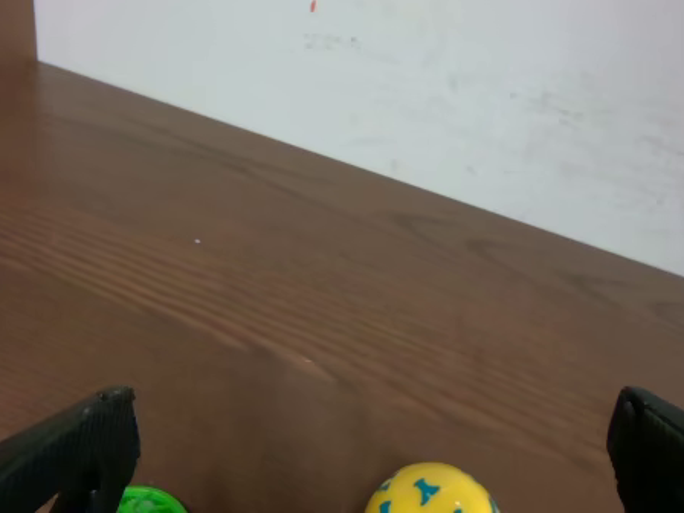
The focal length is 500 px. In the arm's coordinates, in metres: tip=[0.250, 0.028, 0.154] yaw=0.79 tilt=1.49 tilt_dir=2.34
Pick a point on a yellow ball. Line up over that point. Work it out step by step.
Yellow ball: pixel (429, 489)
Spot straight below the gripper: below the picture
Error right in the picture ≈ 0.057 m
Error up in the picture ≈ 0.058 m
Picture right, in the arm's axes = (cos(yaw), sin(yaw)) = (cos(0.79), sin(0.79)) = (0.704, 0.710)
Picture up, in the arm's axes = (-sin(yaw), cos(yaw)) = (-0.710, 0.704)
Move = error right · picture right + error up · picture up = 0.057 · (0.704, 0.710) + 0.058 · (-0.710, 0.704) = (-0.001, 0.081) m
Goal = tip + move = (0.250, 0.028) + (-0.001, 0.081) = (0.249, 0.109) m
Distance to move = √((-0.001)² + 0.081²) = 0.081 m
Lined up before the move (within 0.02 m)? 0.081 ≥ 0.02, so no
